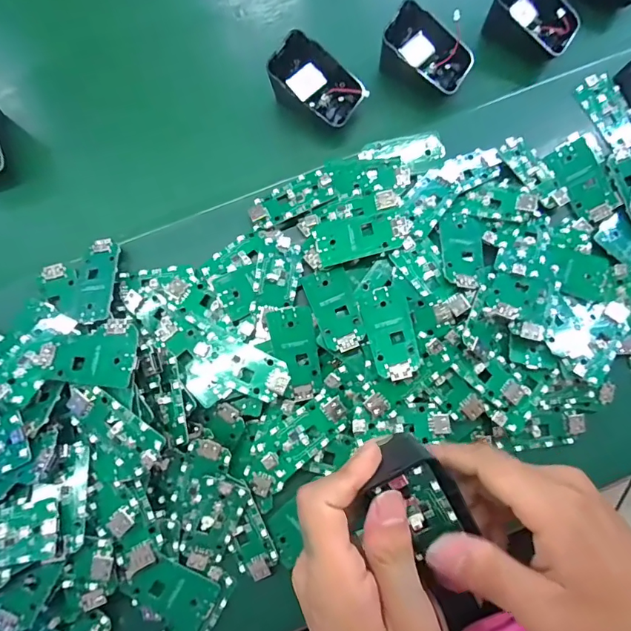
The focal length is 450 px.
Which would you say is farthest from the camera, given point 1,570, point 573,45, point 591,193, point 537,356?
point 573,45

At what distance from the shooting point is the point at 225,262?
325mm

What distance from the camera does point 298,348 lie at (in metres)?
0.310

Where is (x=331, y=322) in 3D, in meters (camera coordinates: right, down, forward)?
(0.011, 0.005, 0.313)

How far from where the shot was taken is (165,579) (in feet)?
0.962

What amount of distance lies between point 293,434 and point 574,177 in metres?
0.280

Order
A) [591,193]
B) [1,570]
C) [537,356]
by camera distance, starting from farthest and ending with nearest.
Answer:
[591,193]
[537,356]
[1,570]

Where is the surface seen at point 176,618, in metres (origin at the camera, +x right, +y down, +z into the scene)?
(-0.090, 0.196, 0.292)

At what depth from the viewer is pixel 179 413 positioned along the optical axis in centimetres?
28.9

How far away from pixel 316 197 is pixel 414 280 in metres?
0.095

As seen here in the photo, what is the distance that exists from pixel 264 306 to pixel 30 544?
191 millimetres

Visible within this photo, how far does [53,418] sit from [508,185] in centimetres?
34.9

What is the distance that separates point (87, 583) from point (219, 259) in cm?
21.7

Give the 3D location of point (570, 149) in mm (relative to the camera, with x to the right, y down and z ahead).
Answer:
(194, -126, 340)

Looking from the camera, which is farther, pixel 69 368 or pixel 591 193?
pixel 591 193

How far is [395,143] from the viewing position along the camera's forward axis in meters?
0.345

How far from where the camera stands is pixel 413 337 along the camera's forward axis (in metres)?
0.295

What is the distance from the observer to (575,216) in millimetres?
339

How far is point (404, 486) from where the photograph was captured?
210 millimetres

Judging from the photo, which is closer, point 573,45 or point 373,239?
point 373,239

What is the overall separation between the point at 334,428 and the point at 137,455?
12.4 cm

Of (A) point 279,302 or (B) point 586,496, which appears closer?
(B) point 586,496

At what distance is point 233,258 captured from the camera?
32.7 centimetres
